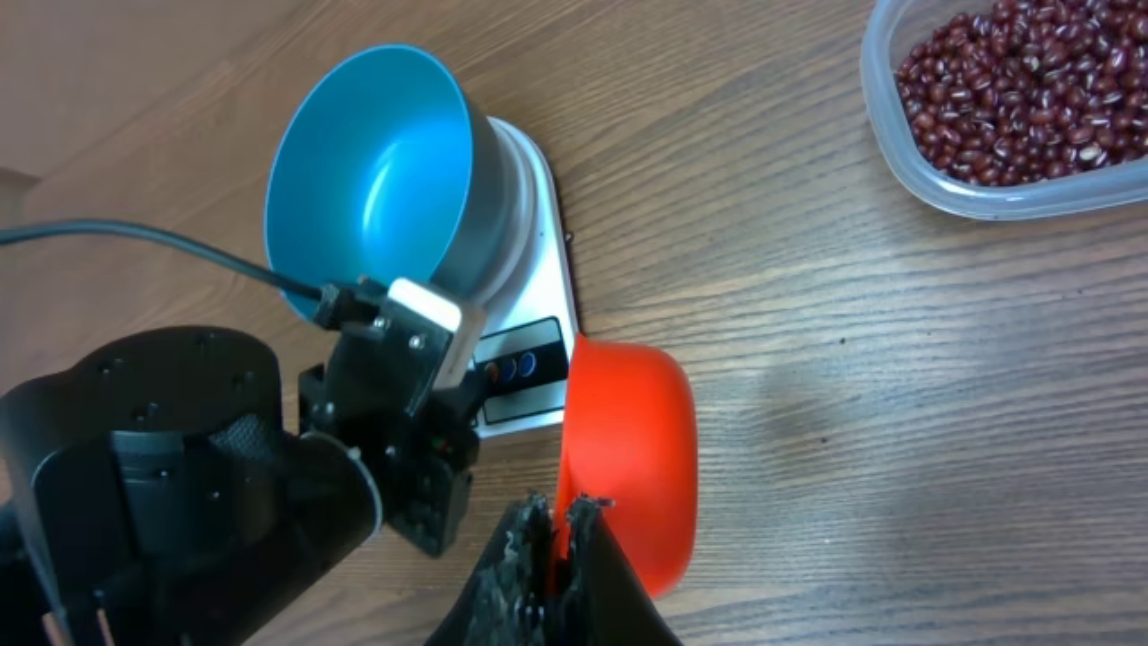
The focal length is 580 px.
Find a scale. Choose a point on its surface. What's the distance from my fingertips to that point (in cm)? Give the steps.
Where the fingertips would meet: at (568, 533), depth ≈ 9.5 cm
Scale: at (524, 350), depth ≈ 36.3 cm
Forward = object depth - fingertip depth = 36.3 - 9.5 = 26.8 cm
Right of the fingertips ≈ -2.8 cm
Down from the fingertips ≈ -1.5 cm
Straight-line distance = sqrt(forward^2 + right^2 + down^2) = sqrt(26.8^2 + (-2.8)^2 + (-1.5)^2) = 27.0 cm
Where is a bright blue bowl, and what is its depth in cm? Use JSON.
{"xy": [388, 189], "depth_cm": 40.6}
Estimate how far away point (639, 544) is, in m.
0.102
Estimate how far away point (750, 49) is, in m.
0.341
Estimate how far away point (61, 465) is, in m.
0.148
